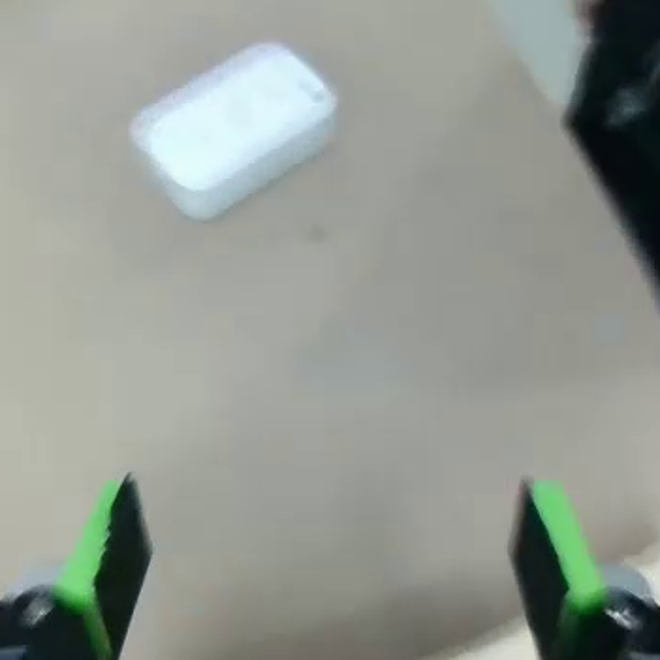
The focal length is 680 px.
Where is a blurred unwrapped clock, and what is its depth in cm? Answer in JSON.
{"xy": [234, 126], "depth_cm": 46.7}
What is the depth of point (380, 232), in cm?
49.6
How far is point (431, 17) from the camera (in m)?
0.572
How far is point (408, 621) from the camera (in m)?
0.402
